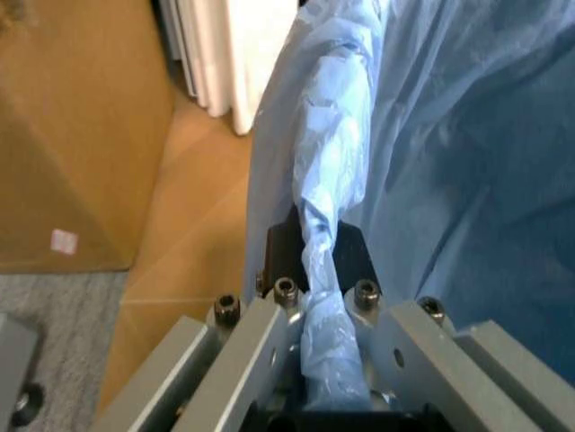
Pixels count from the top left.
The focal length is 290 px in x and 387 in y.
* **farther target (the point at <278, 286>, the point at <434, 109>):** The point at <434, 109>.
* **closer to viewer the point at <528, 199> vs the point at <367, 54>:** The point at <367, 54>.
* **the crinkly light blue bag @ <449, 135> depth estimate:** 201 mm.
